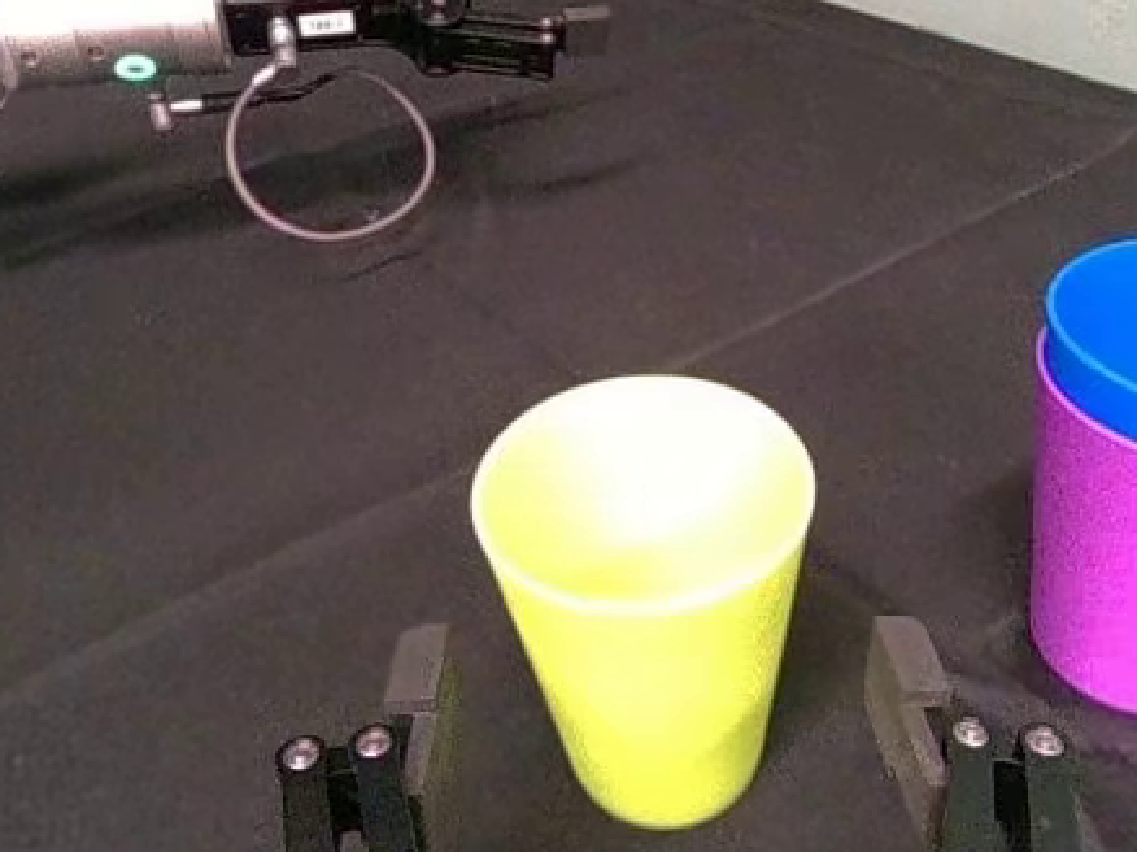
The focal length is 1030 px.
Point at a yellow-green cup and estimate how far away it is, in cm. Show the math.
Position in the image: (642, 505)
Edge pixels: (597, 384), (755, 768)
Size in pixels = sqrt((755 - 597)^2 + (768 - 384)^2) = 415 px
True size: about 8.8 cm
Depth = focal length * true size / size in pixels = 1030 * 8.8 / 415 = 21.8 cm
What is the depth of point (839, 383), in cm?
34.0
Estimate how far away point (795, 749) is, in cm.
23.2
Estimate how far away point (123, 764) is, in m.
0.244
